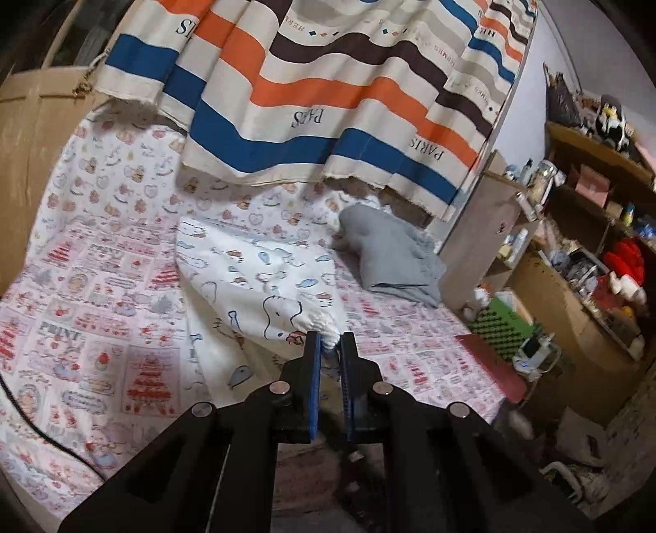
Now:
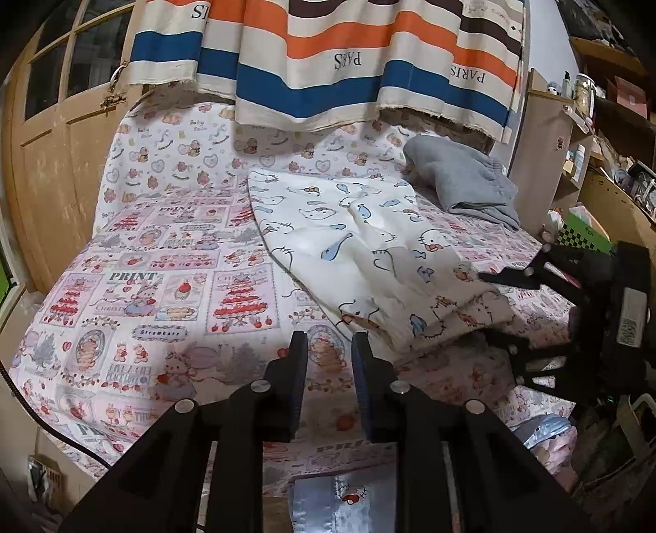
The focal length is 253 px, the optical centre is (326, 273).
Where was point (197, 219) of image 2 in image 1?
[122, 271]
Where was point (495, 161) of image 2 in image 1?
[428, 239]
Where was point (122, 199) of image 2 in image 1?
[63, 207]
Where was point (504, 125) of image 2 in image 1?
[449, 203]
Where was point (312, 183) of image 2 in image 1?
[236, 246]
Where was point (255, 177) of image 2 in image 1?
[184, 229]
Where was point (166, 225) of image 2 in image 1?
[93, 271]
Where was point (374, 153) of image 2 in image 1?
[309, 215]
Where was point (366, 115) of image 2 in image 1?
[311, 176]
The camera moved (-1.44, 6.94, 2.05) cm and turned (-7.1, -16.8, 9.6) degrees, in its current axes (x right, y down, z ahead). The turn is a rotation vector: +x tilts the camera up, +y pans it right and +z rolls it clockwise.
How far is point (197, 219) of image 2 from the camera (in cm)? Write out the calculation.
In image 1: (122, 271)
Lens distortion: too large to triangulate
Estimated depth ≈ 28.7 cm
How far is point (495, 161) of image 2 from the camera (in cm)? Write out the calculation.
In image 1: (428, 239)
Lens distortion: too large to triangulate
Estimated depth ≈ 51.2 cm
